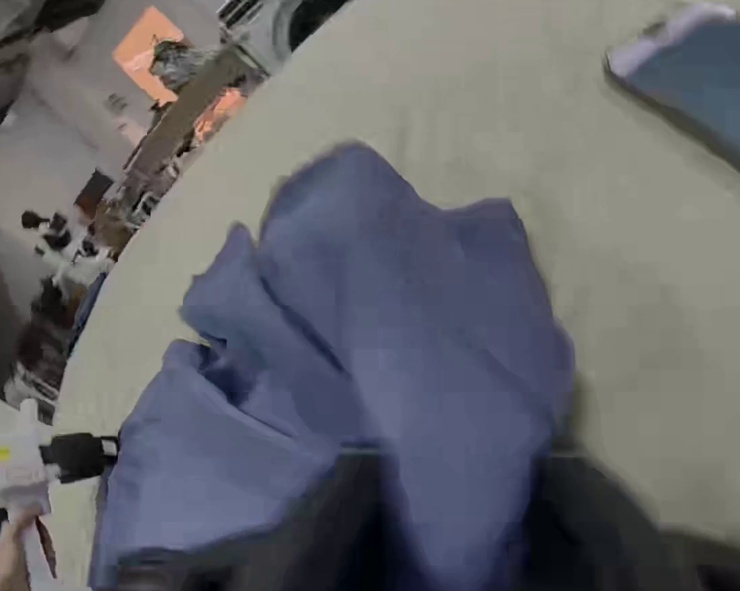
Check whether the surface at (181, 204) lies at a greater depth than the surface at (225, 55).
Nope.

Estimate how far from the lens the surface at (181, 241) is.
0.52 metres.

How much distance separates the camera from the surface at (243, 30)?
1.20 metres.

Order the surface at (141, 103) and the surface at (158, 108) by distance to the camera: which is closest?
The surface at (158, 108).

